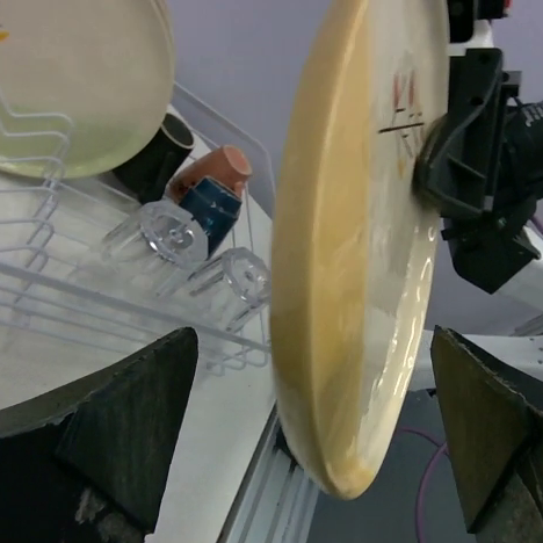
Which direction, right or left, in the camera's frame, would you tell someone to slide the dark cup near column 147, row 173 so it sits level with the gripper side to side?
right
Left or right: which direction should I push the dark cup to widen its gap from the photo's centre line?
left
